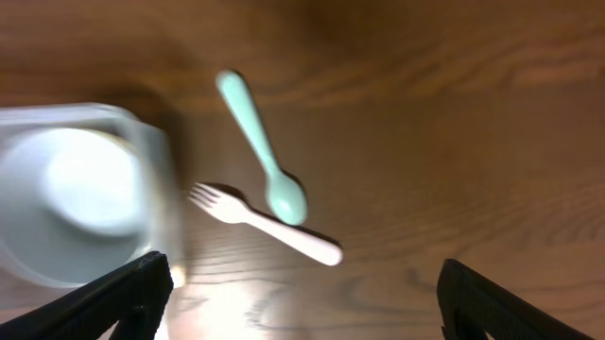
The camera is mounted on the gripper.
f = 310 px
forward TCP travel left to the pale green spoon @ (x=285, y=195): 0.188 meters.
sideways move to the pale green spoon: Left: 0.015 meters.
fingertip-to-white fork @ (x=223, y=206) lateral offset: Left: 0.075 meters.
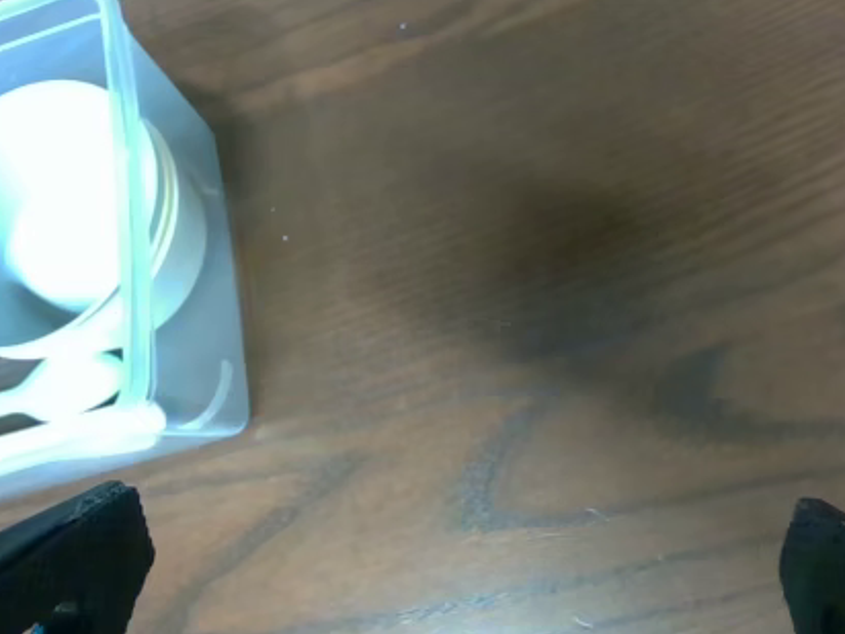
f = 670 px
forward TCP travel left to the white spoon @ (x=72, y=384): 0.188 meters.
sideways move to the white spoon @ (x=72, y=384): Left: 0.177 meters.
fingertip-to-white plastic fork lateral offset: Left: 0.111 meters.
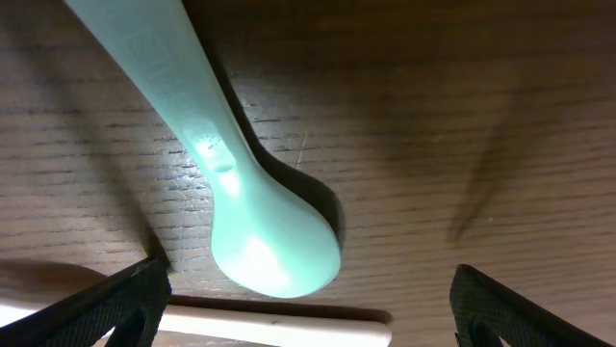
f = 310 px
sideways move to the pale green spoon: Left: 0.008 meters.
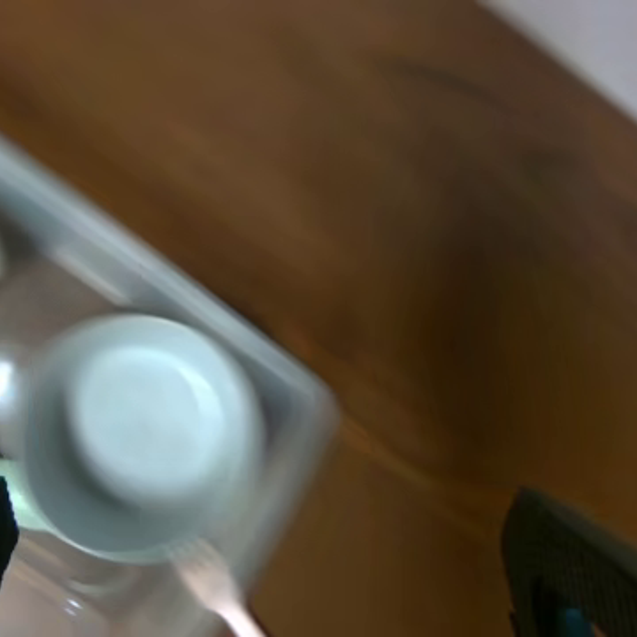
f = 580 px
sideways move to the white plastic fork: Left: 0.028 meters.
